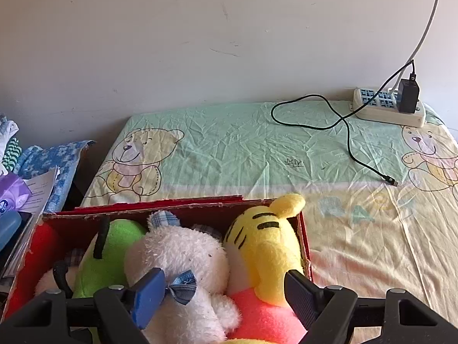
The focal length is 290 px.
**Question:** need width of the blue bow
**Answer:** 20 millimetres wide.

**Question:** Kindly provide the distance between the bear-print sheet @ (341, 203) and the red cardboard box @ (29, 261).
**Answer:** It comes to 428 millimetres.

